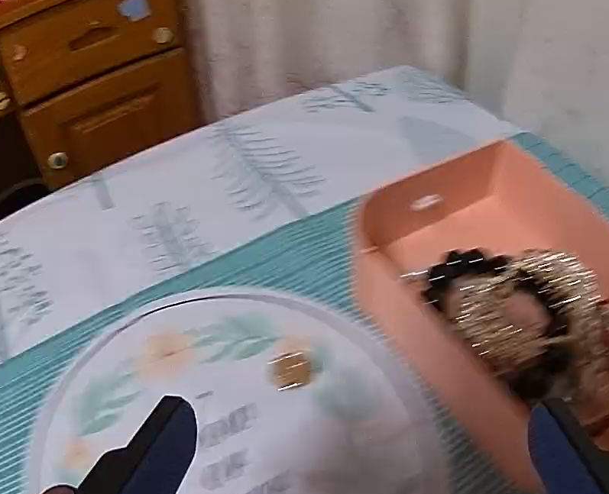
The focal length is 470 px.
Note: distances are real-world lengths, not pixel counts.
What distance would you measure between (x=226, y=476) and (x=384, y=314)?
10.6cm

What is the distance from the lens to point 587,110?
29.8 cm

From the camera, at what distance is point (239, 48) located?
2.195 ft

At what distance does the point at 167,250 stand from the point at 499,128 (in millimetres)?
279

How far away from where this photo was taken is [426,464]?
18.4cm

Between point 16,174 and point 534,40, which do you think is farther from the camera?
point 16,174

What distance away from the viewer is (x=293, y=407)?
8.19 inches

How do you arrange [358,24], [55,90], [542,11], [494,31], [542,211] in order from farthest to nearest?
1. [55,90]
2. [358,24]
3. [494,31]
4. [542,11]
5. [542,211]

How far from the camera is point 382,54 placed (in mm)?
522

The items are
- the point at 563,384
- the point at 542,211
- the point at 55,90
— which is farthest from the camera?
the point at 55,90

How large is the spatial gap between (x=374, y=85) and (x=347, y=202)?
17.0 centimetres

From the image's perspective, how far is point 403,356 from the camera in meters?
0.223

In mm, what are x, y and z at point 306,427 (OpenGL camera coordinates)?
(0, -81, -200)

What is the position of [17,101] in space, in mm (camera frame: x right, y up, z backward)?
(-512, 261, -690)

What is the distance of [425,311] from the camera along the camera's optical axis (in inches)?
7.27

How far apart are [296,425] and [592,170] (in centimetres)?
29.4

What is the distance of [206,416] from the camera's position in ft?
0.677

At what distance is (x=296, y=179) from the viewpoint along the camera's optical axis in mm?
324

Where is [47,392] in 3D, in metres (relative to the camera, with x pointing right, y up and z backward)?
(-0.140, -0.075, -0.218)

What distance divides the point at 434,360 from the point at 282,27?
50.6 centimetres

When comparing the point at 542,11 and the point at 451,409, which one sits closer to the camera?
the point at 451,409

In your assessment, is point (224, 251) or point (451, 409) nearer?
point (451, 409)

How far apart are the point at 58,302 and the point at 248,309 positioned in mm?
122
